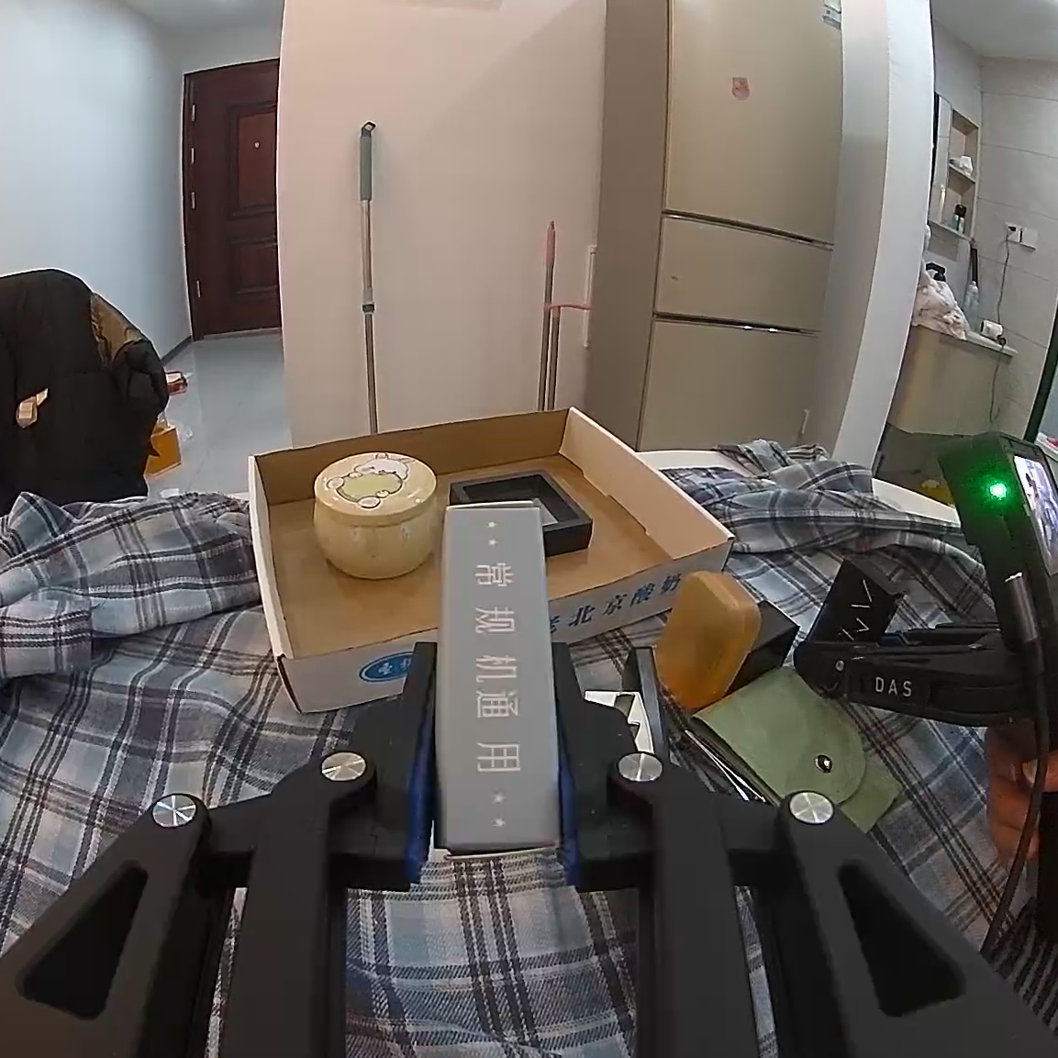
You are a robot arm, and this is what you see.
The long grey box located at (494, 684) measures 0.8 in across.
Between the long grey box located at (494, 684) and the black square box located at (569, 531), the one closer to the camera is the long grey box.
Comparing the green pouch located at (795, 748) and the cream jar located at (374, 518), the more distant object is the cream jar.
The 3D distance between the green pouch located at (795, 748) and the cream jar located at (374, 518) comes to 9.1 in.
